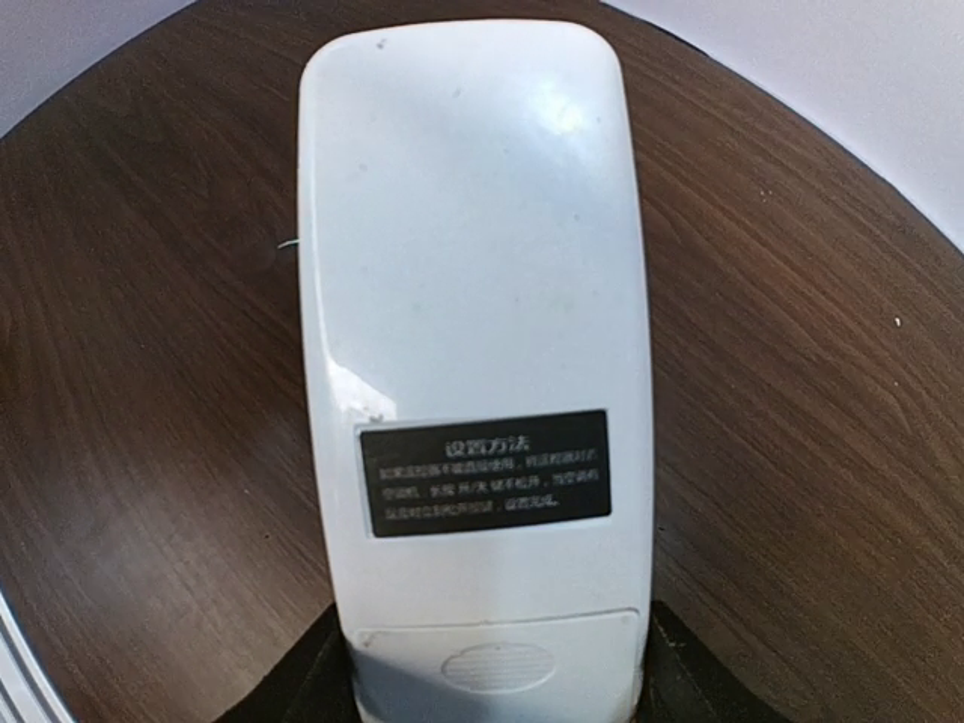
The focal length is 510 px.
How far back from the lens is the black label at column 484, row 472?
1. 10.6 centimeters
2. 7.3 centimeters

2

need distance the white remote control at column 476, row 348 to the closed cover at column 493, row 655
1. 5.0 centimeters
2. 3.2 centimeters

1

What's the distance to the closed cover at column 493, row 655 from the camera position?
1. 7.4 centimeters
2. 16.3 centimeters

1

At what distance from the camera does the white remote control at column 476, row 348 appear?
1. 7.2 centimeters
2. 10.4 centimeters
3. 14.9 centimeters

1

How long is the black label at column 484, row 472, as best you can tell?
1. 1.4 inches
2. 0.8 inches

1

